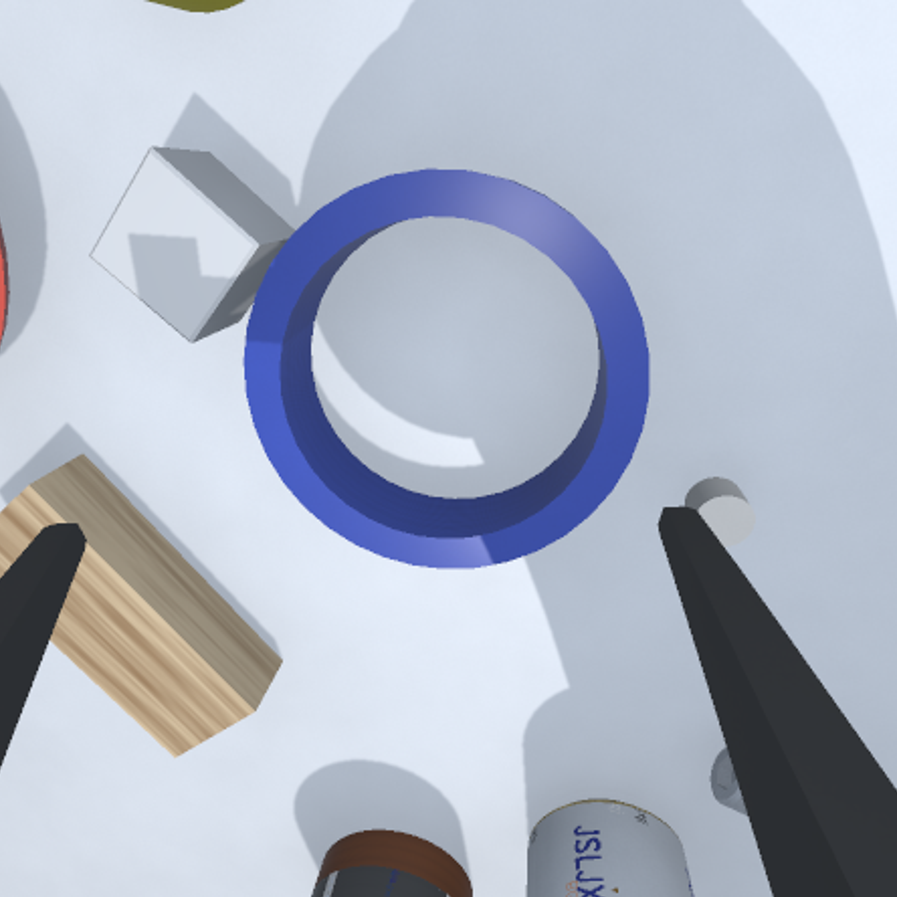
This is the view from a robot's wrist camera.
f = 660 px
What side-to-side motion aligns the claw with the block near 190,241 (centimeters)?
4.0 centimeters to the left
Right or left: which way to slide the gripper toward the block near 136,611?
left
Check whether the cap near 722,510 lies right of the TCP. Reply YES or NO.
YES
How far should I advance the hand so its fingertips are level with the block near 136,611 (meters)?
approximately 0.036 meters
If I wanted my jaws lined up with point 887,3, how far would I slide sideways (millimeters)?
102 millimeters to the right
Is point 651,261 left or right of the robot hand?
right
